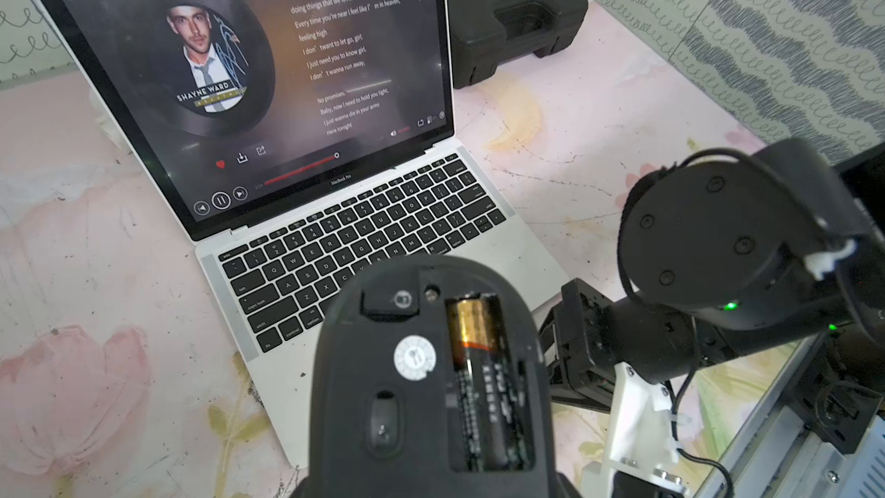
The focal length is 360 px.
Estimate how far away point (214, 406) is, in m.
0.285
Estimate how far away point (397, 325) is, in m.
0.088
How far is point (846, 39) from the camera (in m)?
0.482
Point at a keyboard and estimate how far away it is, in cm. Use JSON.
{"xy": [369, 233], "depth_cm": 36.1}
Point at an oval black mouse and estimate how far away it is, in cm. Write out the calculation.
Location: (425, 396)
Edge pixels: (309, 436), (552, 436)
Span in pixels = 552 − 309 = 243 px
Real span ≈ 5.6 cm
Distance from the camera = focal length × real span / span in pixels = 360 × 5.6 / 243 = 8.3 cm
